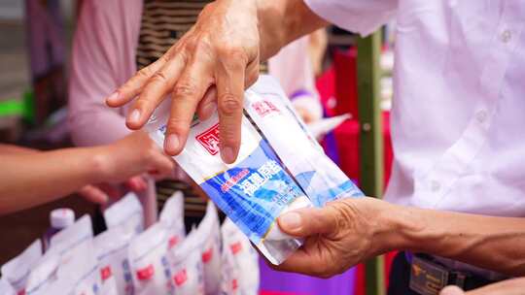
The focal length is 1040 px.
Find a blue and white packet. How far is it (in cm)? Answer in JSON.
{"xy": [261, 167], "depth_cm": 87.0}
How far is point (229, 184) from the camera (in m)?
0.856
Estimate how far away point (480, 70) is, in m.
0.982
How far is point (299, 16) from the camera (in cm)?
108.4
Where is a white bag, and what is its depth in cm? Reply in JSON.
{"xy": [294, 138], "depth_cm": 90.5}
